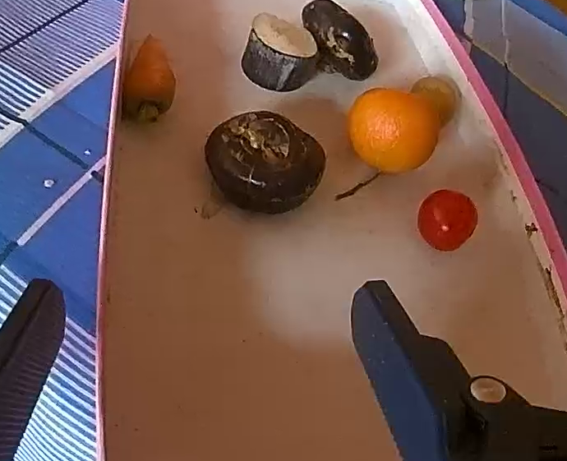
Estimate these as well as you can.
Camera distance of pixel (456, 340)?
=> approx. 193 millimetres
If I'm looking through this camera, how far away is pixel (185, 154)?
=> approx. 197 millimetres
Checking: how far is pixel (8, 24) from the pink-rimmed tray at (320, 318)?
=> approx. 199 millimetres
Quick one: depth of the pink-rimmed tray at (320, 318)?
=> approx. 179 millimetres
Which object, pixel (175, 140) or pixel (319, 69), has more distance to the camera?
=> pixel (319, 69)
what is distance of pixel (8, 24) to the camera
=> approx. 206 millimetres
Can you tell how far pixel (506, 377) is from the camera?
=> approx. 192 millimetres
